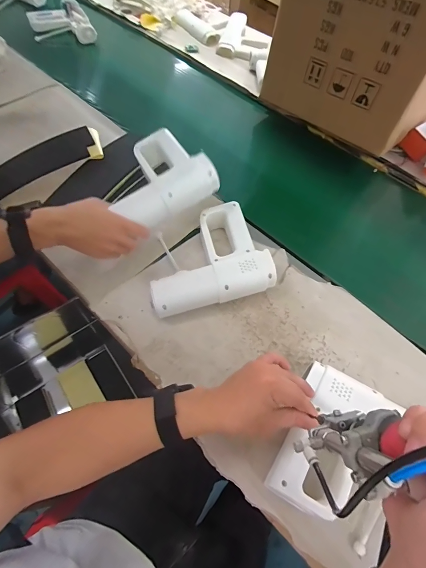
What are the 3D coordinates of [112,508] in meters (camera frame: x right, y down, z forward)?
(-0.171, 0.381, 0.520)

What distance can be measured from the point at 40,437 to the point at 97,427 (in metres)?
0.05

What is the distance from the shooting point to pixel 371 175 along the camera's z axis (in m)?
0.82

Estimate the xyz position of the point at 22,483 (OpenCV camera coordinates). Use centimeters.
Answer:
(-18.1, 19.0, 29.2)

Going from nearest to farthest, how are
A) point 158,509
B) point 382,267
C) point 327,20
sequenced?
point 158,509 → point 327,20 → point 382,267

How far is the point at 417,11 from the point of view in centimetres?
56.3

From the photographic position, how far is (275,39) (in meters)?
0.76

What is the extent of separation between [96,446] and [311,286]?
1.386 ft

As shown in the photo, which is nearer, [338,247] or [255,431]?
[255,431]

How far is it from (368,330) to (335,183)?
20.06 inches

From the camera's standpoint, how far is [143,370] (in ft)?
1.58

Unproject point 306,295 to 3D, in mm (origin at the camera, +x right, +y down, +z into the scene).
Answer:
(169, 21, 556)

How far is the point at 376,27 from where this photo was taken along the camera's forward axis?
1.994ft

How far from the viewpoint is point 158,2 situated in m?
1.22

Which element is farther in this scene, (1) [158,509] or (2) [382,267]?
(2) [382,267]

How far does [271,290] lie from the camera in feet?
1.83

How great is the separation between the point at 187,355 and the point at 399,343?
355 millimetres

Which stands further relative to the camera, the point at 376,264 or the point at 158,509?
the point at 376,264

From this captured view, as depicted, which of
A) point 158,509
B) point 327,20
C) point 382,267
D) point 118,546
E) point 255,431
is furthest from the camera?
point 382,267

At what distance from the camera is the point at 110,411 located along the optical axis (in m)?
0.34

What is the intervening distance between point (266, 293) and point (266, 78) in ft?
2.07

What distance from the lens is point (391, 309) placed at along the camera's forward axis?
0.78 meters

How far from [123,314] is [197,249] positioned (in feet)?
0.63
